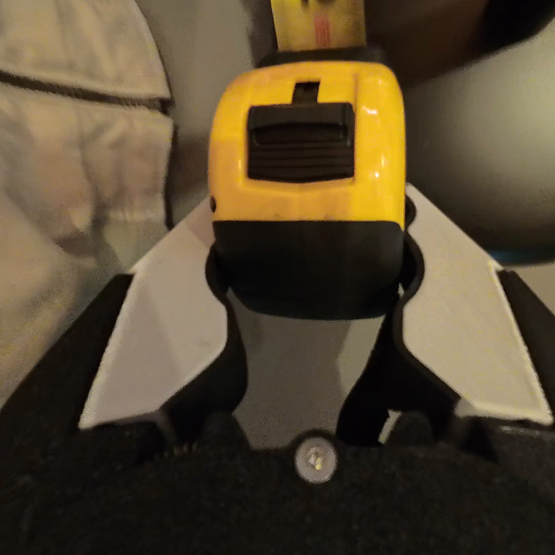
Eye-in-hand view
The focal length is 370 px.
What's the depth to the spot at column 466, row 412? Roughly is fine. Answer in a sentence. Relative to the camera, the spot at column 466, row 412 sits at a depth of 6 cm.
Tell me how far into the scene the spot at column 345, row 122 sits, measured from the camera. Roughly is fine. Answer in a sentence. In this image, the depth of the spot at column 345, row 122 is roughly 8 cm.
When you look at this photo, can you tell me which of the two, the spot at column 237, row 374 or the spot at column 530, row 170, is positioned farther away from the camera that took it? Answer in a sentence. Of the spot at column 237, row 374 and the spot at column 530, row 170, the one farther from the camera is the spot at column 530, row 170.
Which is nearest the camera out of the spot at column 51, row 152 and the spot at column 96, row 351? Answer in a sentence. Comparing the spot at column 51, row 152 and the spot at column 96, row 351, the smaller distance from the camera belongs to the spot at column 96, row 351.
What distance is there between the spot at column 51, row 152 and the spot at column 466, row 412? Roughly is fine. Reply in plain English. Straight-line distance, the spot at column 51, row 152 to the spot at column 466, row 412: 19 cm.
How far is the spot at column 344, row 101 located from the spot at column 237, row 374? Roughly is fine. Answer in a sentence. Going straight from the spot at column 344, row 101 to the spot at column 237, row 374 covers 7 cm.
